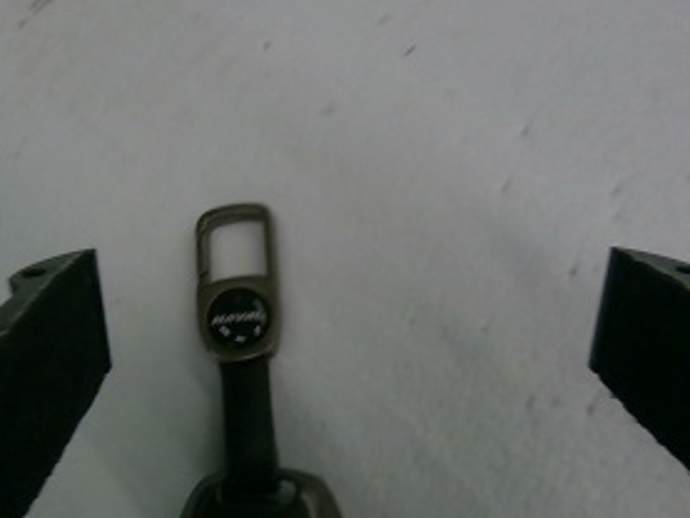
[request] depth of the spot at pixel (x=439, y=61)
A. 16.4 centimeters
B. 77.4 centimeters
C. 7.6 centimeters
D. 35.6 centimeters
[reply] A. 16.4 centimeters
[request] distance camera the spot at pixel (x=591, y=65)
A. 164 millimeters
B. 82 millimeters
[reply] A. 164 millimeters
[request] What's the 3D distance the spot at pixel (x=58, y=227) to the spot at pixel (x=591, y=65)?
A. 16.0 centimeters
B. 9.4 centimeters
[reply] A. 16.0 centimeters
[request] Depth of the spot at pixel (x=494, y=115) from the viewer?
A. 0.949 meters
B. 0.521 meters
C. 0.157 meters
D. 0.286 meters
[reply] C. 0.157 meters
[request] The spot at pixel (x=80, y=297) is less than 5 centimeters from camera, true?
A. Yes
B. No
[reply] B. No
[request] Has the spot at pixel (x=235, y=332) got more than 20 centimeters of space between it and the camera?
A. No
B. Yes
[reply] A. No
